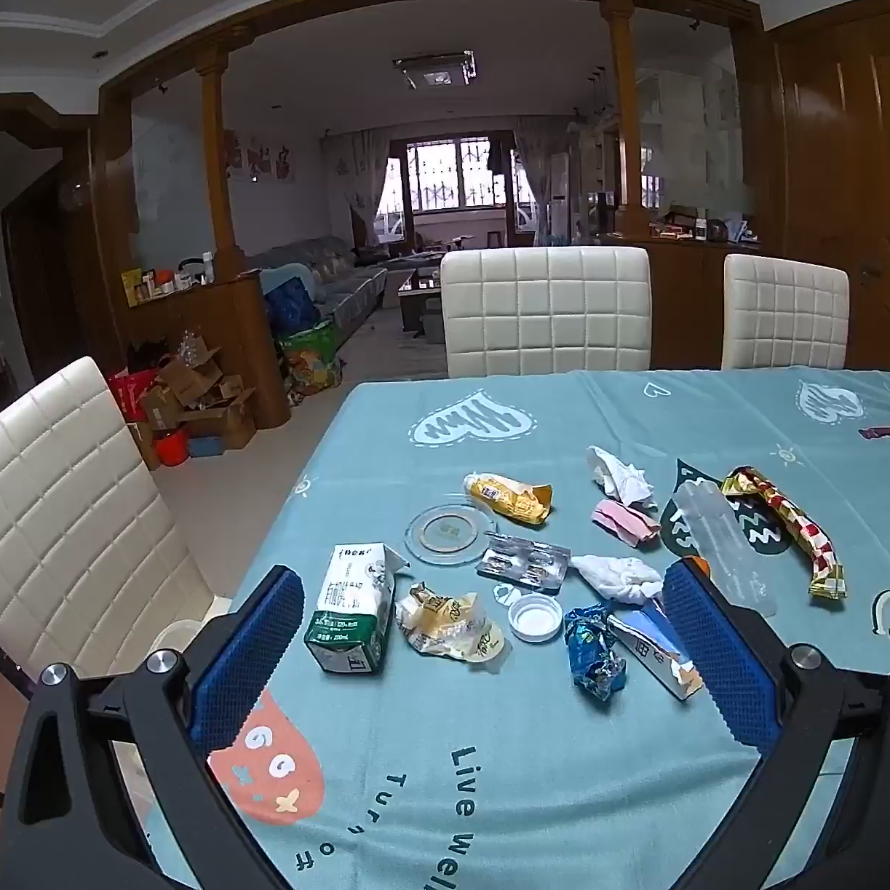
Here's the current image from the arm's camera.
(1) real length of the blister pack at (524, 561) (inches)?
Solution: ~2.9 in
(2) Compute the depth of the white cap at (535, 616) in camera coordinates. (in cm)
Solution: ~32.2 cm
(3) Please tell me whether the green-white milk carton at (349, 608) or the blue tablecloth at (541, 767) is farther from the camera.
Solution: the green-white milk carton
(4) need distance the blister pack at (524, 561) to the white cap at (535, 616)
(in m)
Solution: ~0.057 m
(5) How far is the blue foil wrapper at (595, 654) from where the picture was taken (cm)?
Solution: ~25.0 cm
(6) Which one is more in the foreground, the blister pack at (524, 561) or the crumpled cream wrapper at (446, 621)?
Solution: the crumpled cream wrapper
